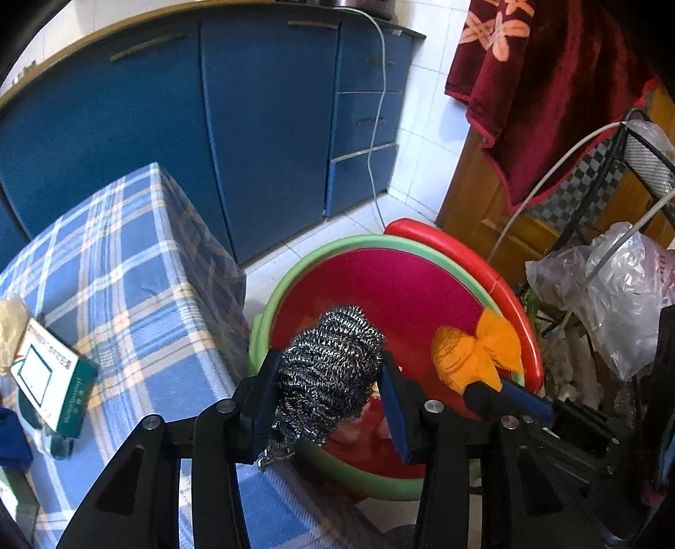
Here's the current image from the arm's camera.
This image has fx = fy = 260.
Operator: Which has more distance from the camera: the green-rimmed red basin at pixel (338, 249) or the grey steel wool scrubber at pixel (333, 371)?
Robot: the green-rimmed red basin
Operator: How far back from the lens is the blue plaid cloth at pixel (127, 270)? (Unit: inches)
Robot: roughly 5.7 inches
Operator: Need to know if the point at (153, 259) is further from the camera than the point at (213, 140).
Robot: no
